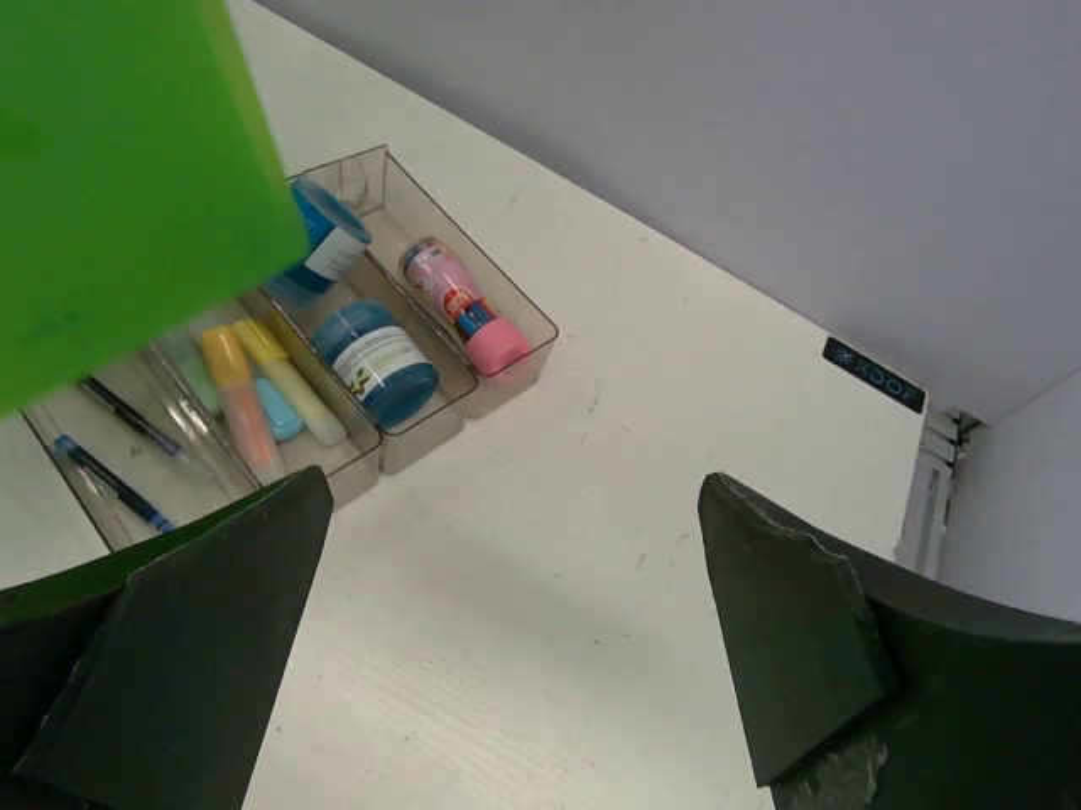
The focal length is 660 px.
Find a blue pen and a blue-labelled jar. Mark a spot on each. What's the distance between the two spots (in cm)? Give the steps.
Blue pen: pixel (65, 442), depth: about 42.2 cm
Blue-labelled jar: pixel (362, 341), depth: about 44.4 cm
Offset in the image plane: about 19.9 cm
Depth offset = 44.4 - 42.2 = 2.2 cm
Distance = sqrt(offset in the image plane^2 + depth offset^2) = sqrt(19.9^2 + 2.2^2) = 20.0 cm
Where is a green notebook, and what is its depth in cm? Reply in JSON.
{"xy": [147, 206], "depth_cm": 25.2}
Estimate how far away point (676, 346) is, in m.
0.599
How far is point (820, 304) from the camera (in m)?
0.657
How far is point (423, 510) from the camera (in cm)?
46.4
